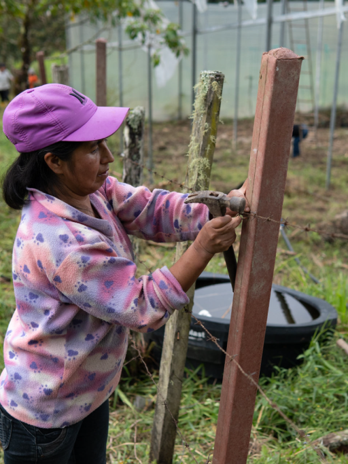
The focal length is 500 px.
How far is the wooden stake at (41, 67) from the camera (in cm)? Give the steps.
Edge pixels: (39, 50), (42, 84)
Real span ≈ 35.6 cm
Span in the image = √((42 − 39)² + (84 − 50)²) = 34 px
Depth = focal length × real span / span in the image = 500 × 35.6 / 34 = 523.5 cm
